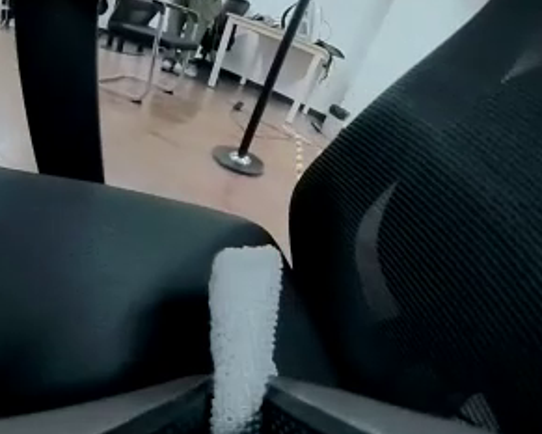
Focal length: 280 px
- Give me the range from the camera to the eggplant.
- can't see any eggplant
- Need depth of the point at (373, 151) from the camera.
- about 212 millimetres
- Point to the cloth, then give the depth in mm.
- (243, 323), 87 millimetres
